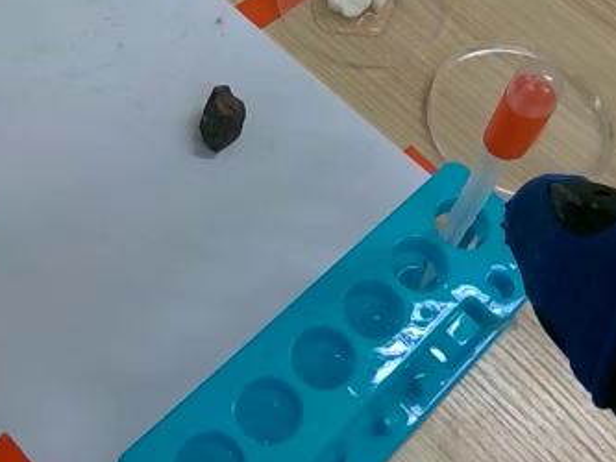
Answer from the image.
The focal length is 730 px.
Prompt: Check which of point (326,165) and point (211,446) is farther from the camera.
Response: point (326,165)

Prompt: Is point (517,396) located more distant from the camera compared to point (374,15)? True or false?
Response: false

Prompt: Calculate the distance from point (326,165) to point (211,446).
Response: 15.8 cm

